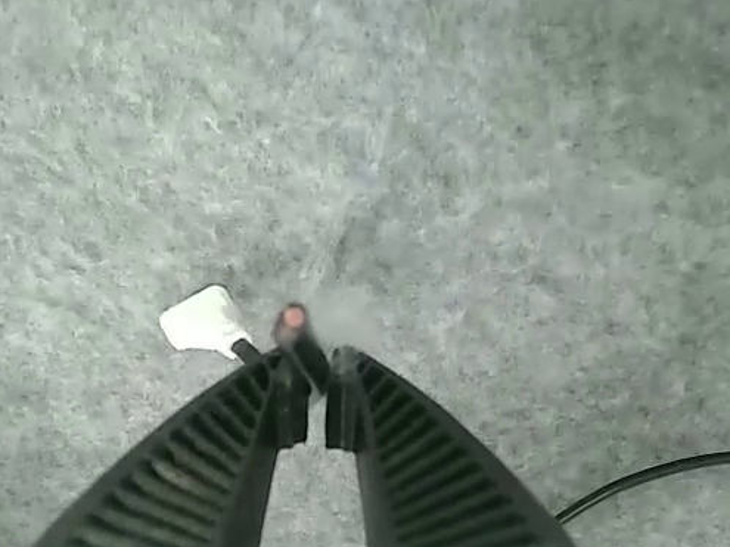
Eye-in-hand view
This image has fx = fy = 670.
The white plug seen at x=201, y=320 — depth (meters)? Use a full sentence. From where the picture was taken, the white plug seen at x=201, y=320 is about 0.242 m away.
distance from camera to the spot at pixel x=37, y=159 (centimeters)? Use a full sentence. The estimated depth of the spot at pixel x=37, y=159 from the camera is 22.8 cm.
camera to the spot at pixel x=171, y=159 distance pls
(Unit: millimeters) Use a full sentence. The range from the camera to the spot at pixel x=171, y=159 is 228 mm.
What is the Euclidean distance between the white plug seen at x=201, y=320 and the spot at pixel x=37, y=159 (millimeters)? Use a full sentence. The segment joining the white plug seen at x=201, y=320 and the spot at pixel x=37, y=159 has a length of 79 mm.
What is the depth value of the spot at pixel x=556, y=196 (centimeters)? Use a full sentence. From where the picture was taken, the spot at pixel x=556, y=196 is about 23.1 cm away.
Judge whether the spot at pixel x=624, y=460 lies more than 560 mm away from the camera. no
